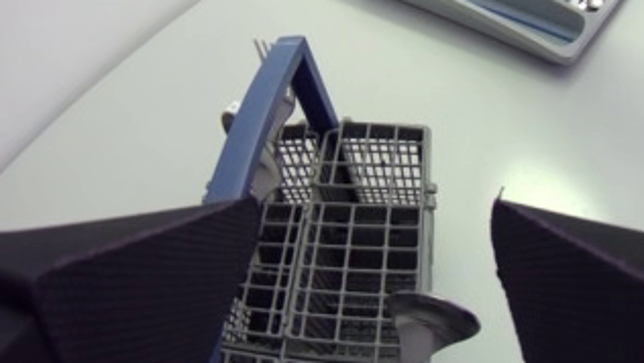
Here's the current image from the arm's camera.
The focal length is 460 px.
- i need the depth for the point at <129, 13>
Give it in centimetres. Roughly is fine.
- 66 centimeters.
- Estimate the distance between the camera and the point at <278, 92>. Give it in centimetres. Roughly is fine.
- 22 centimeters.
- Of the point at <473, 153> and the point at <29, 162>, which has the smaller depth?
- The point at <473, 153>.
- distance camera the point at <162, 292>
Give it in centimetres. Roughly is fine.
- 7 centimeters.
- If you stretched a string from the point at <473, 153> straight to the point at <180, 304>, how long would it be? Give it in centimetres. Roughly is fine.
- 39 centimeters.
